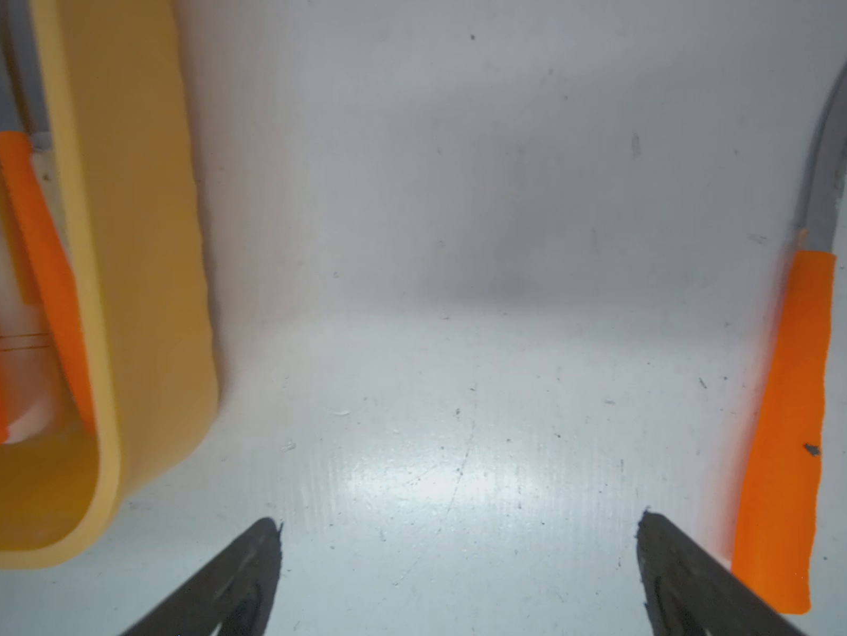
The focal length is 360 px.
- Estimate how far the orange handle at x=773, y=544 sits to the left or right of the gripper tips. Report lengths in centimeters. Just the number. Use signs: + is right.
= +13.8
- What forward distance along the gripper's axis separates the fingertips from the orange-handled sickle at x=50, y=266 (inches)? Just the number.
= 4.0
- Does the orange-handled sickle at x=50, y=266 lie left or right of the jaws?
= left
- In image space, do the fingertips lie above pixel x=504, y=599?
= Yes
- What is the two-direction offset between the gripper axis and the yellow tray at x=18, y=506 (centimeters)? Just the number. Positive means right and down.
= -19.2, +5.6
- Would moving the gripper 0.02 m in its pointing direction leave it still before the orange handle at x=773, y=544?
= Yes
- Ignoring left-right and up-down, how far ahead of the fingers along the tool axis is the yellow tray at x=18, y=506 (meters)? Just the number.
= 0.049
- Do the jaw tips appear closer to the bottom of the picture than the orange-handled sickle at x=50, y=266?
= Yes
